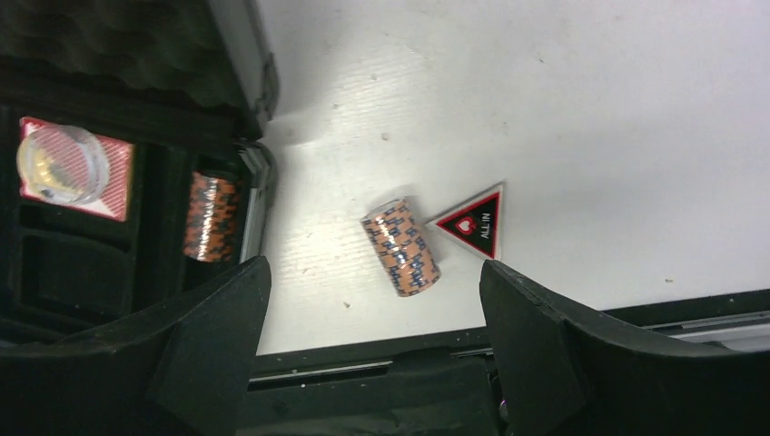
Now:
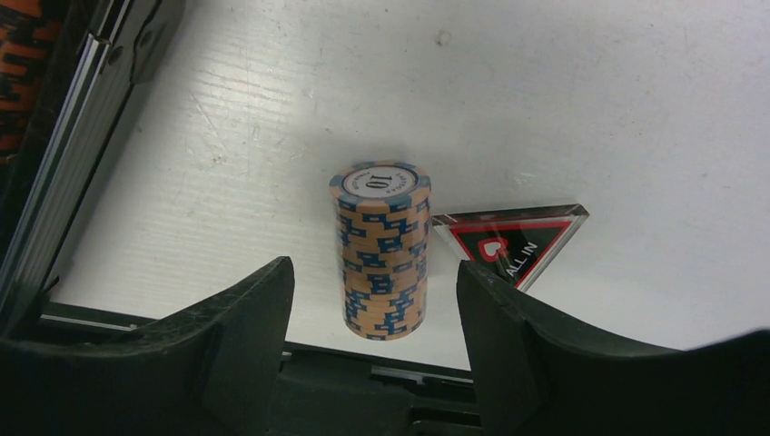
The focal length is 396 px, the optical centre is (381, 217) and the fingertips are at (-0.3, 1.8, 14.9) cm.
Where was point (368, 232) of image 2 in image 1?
[381, 230]
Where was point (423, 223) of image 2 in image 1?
[407, 218]
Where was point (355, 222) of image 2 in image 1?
[373, 227]
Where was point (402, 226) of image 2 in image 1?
[395, 221]
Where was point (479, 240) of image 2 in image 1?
[455, 223]
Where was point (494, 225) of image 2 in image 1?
[458, 211]
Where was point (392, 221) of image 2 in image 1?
[389, 219]
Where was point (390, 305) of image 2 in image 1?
[411, 267]
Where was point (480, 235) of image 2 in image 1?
[454, 220]
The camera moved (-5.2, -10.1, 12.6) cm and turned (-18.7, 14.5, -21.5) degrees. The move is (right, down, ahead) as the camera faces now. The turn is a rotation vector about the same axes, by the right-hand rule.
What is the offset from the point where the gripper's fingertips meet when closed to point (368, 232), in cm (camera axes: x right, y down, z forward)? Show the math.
Same point in image 1: (381, 230)
Lens distortion: small
With the camera's turn undone = (381, 230) rotated by (18.7, -14.5, 21.5) degrees = (298, 77)
Disparity in y = 77 - 232 = -155 px
Pixels from centre = 77 - 217 = -140 px
Depth = (focal length * move down - pixels from centre * move ahead) / disparity = (396 * (-10.1) - (-140) * 12.6) / (-155) = (-3999.6 - (-1764)) / (-155) = -2235.6 / (-155) = 14.4 cm
Right of the camera = (x - centre x) * depth / focal length = (368 - 381) * 14.4 / 396 = -0.5 cm
Down from the camera = (y - centre y) * depth / focal length = (232 - 217) * 14.4 / 396 = 0.5 cm
Offset = (right, down, depth) - fingertips = (-0.5, 0.5, 14.4) - (-0.3, 1.8, 14.9) = (-0.2, -1.3, -0.5) cm
If I closed now, would that point be between the fingertips? maybe
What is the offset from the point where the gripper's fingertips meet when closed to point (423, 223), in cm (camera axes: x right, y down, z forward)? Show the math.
Same point in image 1: (407, 218)
Lens distortion: small
With the camera's turn undone = (407, 218) rotated by (18.7, -14.5, 21.5) degrees = (329, 76)
Disparity in y = 76 - 223 = -147 px
Pixels from centre = 76 - 217 = -141 px
Depth = (focal length * move down - pixels from centre * move ahead) / disparity = (396 * (-10.1) - (-141) * 12.6) / (-147) = (-3999.6 - (-1776.6)) / (-147) = -2223 / (-147) = 15.1 cm
Right of the camera = (x - centre x) * depth / focal length = (423 - 381) * 15.1 / 396 = 1.6 cm
Down from the camera = (y - centre y) * depth / focal length = (223 - 217) * 15.1 / 396 = 0.2 cm
Offset = (right, down, depth) - fingertips = (1.6, 0.2, 15.1) - (-0.3, 1.8, 14.9) = (1.9, -1.6, 0.2) cm
If I closed now, would that point be between the fingertips? maybe
